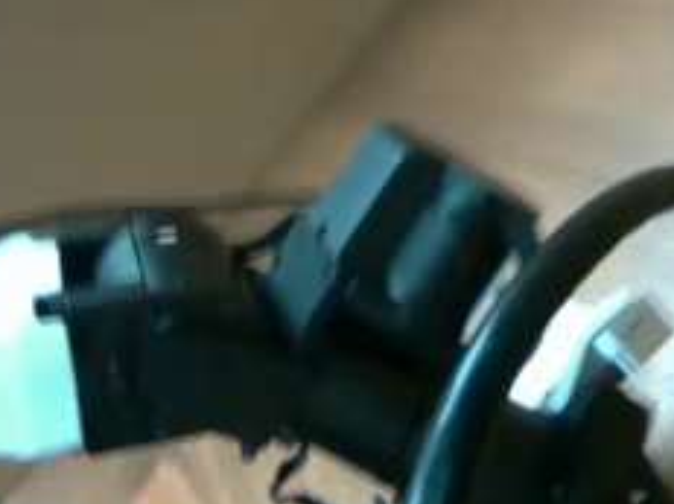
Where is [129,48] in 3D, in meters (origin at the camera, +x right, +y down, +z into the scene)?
(-0.188, -0.189, 0.885)

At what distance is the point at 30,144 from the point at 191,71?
0.160 m

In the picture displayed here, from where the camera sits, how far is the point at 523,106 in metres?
0.693

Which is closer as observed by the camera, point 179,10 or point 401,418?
point 401,418

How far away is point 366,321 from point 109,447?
0.300 ft

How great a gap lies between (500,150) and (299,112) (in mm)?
324

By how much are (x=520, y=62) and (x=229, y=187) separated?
1.149ft

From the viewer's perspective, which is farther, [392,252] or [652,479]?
[652,479]

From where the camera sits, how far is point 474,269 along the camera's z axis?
1.058ft

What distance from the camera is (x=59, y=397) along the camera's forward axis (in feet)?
0.968

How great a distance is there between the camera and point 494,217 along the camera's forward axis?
0.319m

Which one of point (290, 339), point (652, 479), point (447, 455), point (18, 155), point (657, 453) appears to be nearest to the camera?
point (447, 455)

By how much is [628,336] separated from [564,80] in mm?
326

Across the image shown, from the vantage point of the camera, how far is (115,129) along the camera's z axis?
90.4cm

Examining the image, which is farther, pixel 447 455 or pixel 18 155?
pixel 18 155

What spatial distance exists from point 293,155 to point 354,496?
16.66 inches

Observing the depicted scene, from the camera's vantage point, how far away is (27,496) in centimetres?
94.2

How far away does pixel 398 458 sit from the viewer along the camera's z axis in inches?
13.12

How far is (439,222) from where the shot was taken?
322mm

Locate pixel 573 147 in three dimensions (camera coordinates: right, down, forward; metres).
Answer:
(0.160, -0.071, 0.623)

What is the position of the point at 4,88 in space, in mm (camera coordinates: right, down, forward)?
(-291, -145, 858)

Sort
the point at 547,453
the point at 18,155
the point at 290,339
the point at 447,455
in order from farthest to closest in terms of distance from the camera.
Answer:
the point at 18,155 → the point at 547,453 → the point at 290,339 → the point at 447,455

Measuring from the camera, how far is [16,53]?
85.3 cm
